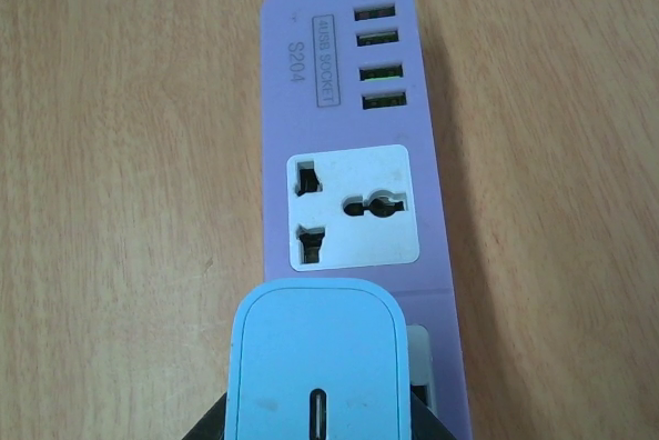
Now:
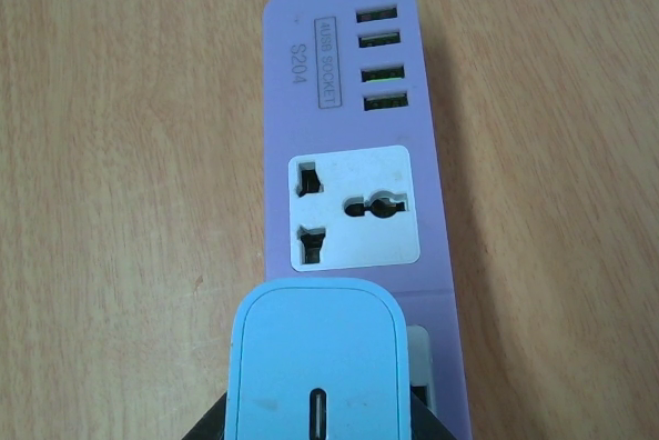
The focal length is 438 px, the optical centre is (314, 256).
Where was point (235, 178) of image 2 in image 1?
[247, 162]
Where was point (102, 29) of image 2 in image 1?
[115, 9]
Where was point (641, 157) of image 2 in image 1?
[654, 152]
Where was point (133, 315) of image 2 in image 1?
[142, 295]
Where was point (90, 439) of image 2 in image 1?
[96, 418]
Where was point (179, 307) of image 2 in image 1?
[188, 288]
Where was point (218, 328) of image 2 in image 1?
[227, 310]
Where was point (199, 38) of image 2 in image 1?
[213, 21]
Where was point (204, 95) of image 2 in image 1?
[218, 78]
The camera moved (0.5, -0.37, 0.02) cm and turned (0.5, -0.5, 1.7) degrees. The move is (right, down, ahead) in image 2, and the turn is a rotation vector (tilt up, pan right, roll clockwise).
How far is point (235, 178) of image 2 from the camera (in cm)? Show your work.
Match in image 1: (247, 162)
Lens distortion: small
Corrected for the turn = (247, 162) rotated by (-0.5, 0.5, -1.7) degrees = (248, 168)
Parallax in x = 248 - 235 = 13 px
Pixels from centre = 248 - 314 = -66 px
Depth = (focal length · move right - pixels from centre · move ahead) / parallax = (438 · 0.5 - (-66) · 0.02) / 13 = (219 - (-1.32)) / 13 = 220.32 / 13 = 16.9 cm
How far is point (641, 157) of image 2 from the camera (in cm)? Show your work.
Match in image 1: (654, 152)
Lens distortion: small
Corrected for the turn = (654, 152) rotated by (-0.5, 0.5, -1.7) degrees = (656, 145)
Parallax in x = 656 - 641 = 15 px
Pixels from centre = 656 - 314 = 342 px
Depth = (focal length · move right - pixels from centre · move ahead) / parallax = (438 · 0.5 - 342 · 0.02) / 15 = (219 - 6.84) / 15 = 212.16 / 15 = 14.1 cm
